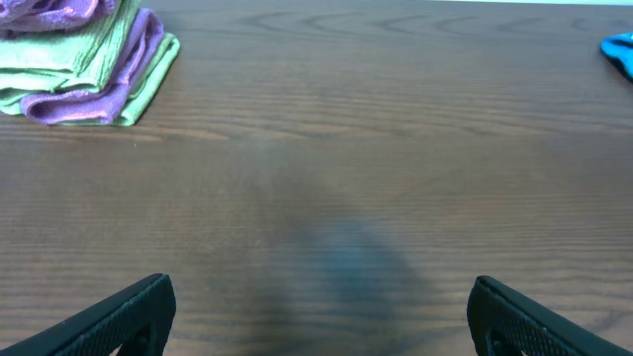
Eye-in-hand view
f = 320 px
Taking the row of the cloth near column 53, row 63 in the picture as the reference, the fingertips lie below it.
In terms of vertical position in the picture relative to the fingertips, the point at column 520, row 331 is further down.
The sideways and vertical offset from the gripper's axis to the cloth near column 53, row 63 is 8.2in left and 1.7in up.
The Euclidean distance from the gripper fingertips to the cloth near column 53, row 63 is 11.3in.
